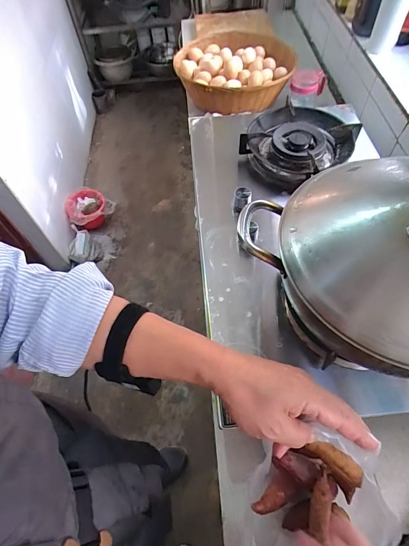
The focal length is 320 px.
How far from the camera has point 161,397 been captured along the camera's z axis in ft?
4.279

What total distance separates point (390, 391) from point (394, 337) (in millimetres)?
208

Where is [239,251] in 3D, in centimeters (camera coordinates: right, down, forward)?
(6.8, -4.1, 62.0)

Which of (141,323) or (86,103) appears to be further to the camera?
(86,103)

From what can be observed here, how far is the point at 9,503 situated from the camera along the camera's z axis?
0.573ft

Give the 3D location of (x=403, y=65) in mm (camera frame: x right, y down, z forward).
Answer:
(497, -517, 801)

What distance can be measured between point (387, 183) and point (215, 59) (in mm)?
785

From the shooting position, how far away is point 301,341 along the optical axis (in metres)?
0.526

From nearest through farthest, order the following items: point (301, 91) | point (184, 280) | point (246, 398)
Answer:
1. point (246, 398)
2. point (301, 91)
3. point (184, 280)

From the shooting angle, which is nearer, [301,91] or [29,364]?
[29,364]

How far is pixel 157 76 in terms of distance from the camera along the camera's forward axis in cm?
209.2

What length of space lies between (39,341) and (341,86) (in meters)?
1.083

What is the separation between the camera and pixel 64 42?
1.868 m

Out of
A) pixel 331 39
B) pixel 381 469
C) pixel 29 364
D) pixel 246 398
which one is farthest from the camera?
pixel 331 39

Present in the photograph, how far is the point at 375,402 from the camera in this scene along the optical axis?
0.474 m

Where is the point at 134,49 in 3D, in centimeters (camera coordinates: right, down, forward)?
(-43.1, -136.8, 196.8)

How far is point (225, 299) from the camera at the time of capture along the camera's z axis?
0.567 meters

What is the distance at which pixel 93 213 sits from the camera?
5.297ft

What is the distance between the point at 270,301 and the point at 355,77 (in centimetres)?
73.4

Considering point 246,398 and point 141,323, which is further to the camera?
point 141,323

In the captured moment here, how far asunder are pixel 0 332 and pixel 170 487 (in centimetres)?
111.3

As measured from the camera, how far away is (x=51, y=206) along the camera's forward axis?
151.2 cm

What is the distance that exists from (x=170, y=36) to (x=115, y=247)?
1.232 m
